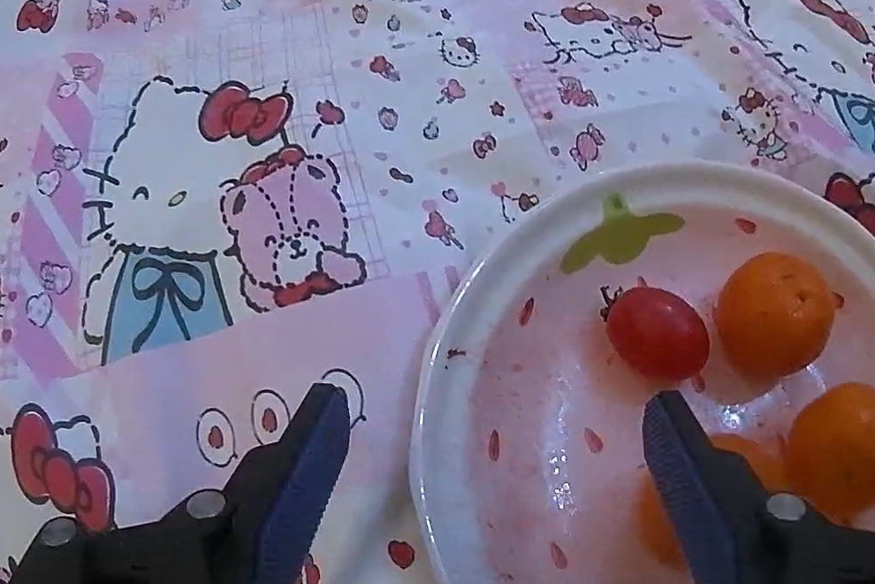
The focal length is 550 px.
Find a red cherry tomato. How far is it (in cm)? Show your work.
Position in the image: (655, 330)
Opposite edges: (628, 364), (689, 303)
Apparent size = √((689 - 628)² + (364 - 303)²) = 86 px
Actual size ≈ 2.8 cm
Depth = focal length × actual size / apparent size = 550 × 2.8 / 86 = 17.9 cm
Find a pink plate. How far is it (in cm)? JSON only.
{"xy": [527, 430], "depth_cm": 16.3}
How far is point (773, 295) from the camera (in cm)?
15.8
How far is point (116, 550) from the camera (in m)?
0.061
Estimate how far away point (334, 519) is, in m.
0.141
